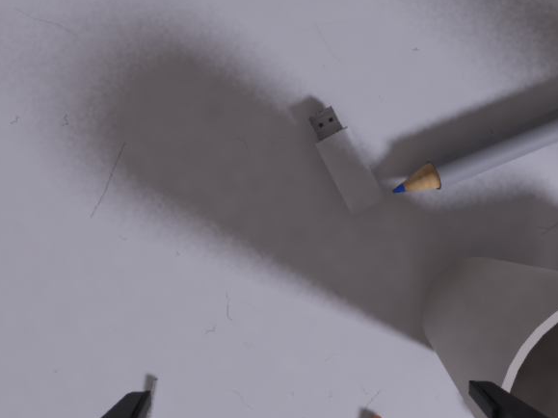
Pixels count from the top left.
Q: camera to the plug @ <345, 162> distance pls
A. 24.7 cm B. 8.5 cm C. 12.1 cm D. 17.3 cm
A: A
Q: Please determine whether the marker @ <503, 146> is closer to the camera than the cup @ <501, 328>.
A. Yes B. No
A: B
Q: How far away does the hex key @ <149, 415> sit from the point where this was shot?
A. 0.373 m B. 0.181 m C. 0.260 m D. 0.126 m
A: C
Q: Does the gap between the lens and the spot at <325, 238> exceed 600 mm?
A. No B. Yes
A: A
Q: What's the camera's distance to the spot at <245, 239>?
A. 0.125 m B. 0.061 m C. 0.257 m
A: C
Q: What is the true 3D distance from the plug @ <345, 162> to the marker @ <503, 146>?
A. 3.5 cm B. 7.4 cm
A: B
